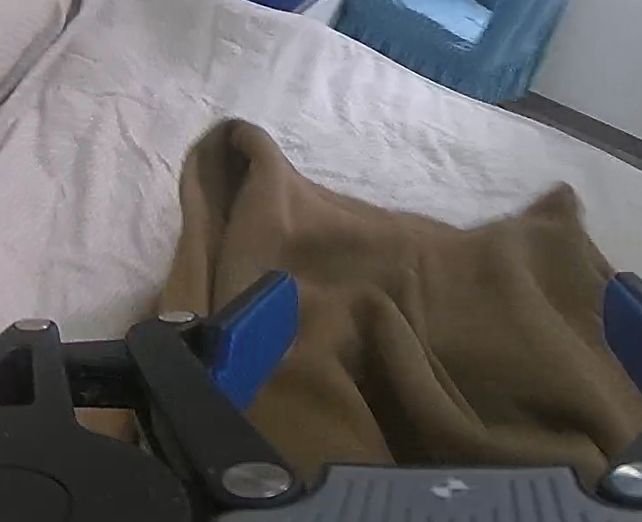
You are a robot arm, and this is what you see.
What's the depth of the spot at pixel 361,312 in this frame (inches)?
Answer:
Approx. 13.8 in
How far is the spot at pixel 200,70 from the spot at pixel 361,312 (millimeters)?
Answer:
Approx. 401 mm
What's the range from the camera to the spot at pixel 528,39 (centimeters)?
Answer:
Approx. 145.6 cm
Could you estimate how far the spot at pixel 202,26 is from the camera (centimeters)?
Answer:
Approx. 68.4 cm
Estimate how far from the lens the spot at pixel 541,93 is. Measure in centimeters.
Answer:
Approx. 209.6 cm
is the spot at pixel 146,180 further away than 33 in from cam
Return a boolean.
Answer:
False
